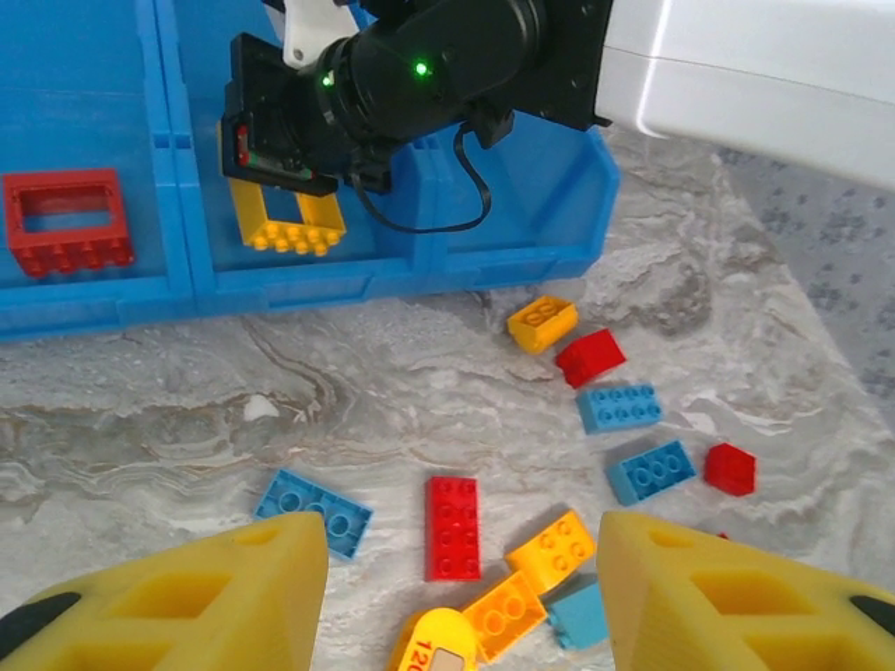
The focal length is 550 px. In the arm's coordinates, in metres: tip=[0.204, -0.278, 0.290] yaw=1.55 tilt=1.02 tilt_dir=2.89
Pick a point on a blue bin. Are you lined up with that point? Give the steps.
Blue bin: pixel (420, 264)
Going straight down, the gripper lands at: (301, 622)
Gap right in the picture ≈ 0.043 m
Gap up in the picture ≈ 0.219 m
Picture right, in the arm's axes = (cos(yaw), sin(yaw)) = (cos(1.55), sin(1.55)) = (0.021, 1.000)
Picture up, in the arm's axes = (-sin(yaw), cos(yaw)) = (-1.000, 0.021)
Move = gap right * picture right + gap up * picture up = 0.043 * (0.021, 1.000) + 0.219 * (-1.000, 0.021) = (-0.218, 0.048) m
Target = tip + move = (0.204, -0.278) + (-0.218, 0.048) = (-0.014, -0.230) m
Distance to move = sqrt((-0.218)^2 + 0.048^2) = 0.223 m
Lined up (within 0.02 m)? 0.223 >= 0.02, so no
